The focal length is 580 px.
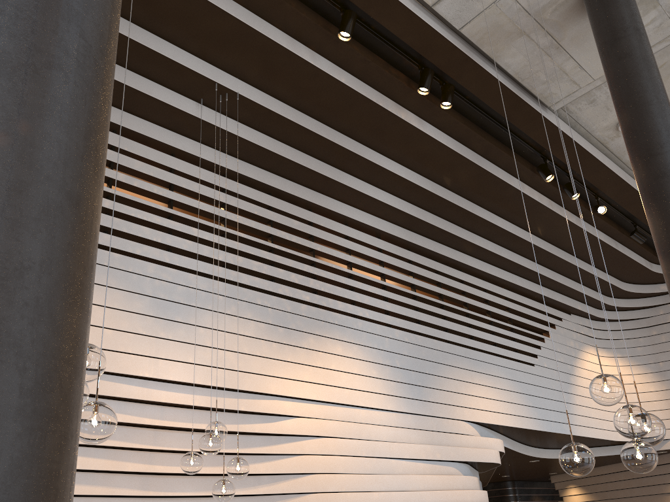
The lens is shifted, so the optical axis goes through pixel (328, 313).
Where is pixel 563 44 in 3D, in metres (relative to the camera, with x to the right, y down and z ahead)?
(2.34, -2.68, 5.73)

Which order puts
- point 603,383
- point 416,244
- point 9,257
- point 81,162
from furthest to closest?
point 416,244 → point 603,383 → point 81,162 → point 9,257

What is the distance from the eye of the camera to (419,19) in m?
5.29

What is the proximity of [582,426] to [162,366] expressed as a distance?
25.3 feet

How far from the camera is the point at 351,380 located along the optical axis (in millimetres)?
6315

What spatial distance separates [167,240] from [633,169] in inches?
156

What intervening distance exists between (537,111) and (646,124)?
227cm

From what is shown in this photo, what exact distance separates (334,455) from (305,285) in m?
1.82

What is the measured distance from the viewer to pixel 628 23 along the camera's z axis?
478 cm

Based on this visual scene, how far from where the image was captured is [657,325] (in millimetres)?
11266

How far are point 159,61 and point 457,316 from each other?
199 inches

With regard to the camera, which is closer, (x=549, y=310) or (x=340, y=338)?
(x=340, y=338)

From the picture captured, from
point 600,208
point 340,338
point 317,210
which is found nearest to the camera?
point 340,338

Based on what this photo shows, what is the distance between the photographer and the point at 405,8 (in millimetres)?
5166

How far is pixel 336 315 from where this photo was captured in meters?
6.48

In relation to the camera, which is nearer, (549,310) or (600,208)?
(600,208)

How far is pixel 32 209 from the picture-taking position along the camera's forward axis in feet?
2.74

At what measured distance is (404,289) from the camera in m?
7.54

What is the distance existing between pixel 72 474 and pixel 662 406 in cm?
1207

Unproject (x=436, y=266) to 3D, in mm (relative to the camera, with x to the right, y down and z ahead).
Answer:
(1546, -675, 8275)

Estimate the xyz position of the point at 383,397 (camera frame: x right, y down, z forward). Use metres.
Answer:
(0.63, 0.97, 6.59)

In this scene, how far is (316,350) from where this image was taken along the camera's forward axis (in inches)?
240

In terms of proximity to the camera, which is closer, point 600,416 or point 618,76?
point 618,76
